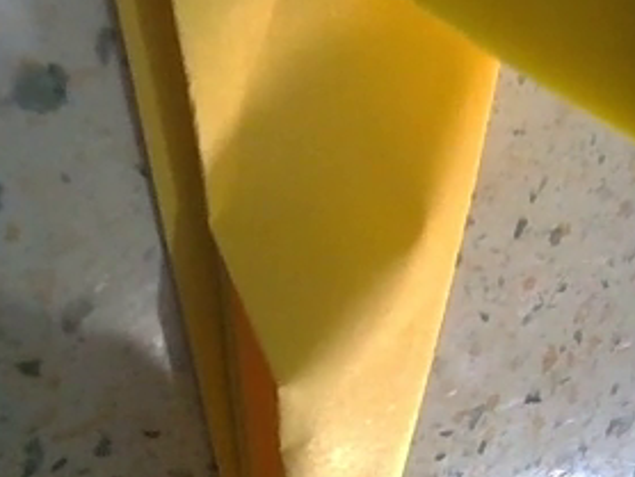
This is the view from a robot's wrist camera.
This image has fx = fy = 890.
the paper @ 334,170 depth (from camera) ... 2.9 in
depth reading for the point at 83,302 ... 2.6 in
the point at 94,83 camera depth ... 2.5 in
